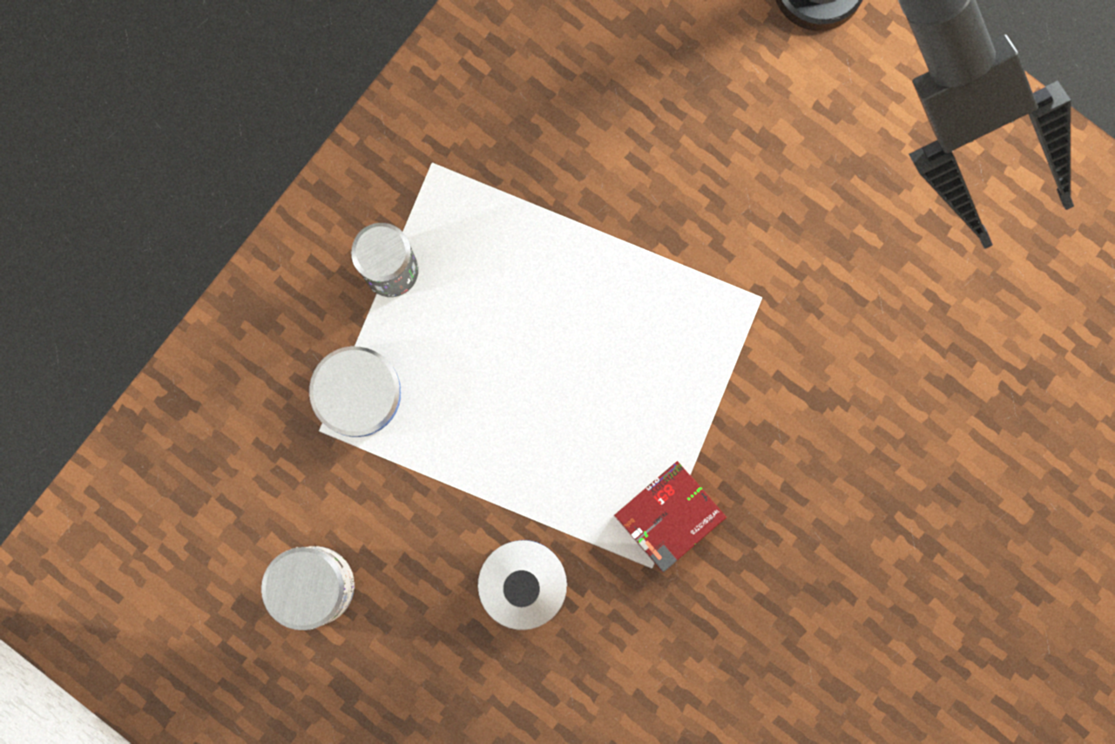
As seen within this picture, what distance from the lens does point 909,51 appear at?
1.978m

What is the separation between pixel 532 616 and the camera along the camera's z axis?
5.645 feet

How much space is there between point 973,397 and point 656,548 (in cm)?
34.0

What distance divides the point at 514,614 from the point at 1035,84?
74.5cm

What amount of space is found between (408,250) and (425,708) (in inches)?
17.29

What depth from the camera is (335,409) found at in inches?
75.15

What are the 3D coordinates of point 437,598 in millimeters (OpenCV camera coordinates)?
(-114, 215, 1931)

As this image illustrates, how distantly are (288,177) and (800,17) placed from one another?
103.0 centimetres

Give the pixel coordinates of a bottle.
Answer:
(522, 585)

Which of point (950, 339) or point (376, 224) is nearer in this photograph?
point (376, 224)

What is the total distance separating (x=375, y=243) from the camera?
1.822 meters

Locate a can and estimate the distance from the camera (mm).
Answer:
(355, 391), 1910 mm

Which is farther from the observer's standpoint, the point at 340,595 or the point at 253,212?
the point at 253,212

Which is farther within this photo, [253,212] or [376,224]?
[253,212]

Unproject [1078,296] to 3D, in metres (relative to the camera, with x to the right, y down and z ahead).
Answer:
(0.504, -0.073, 1.960)

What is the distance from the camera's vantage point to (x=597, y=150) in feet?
6.453

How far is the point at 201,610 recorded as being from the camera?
1928 millimetres

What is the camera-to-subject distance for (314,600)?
1.820 m

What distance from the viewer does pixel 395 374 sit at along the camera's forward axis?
6.285 ft
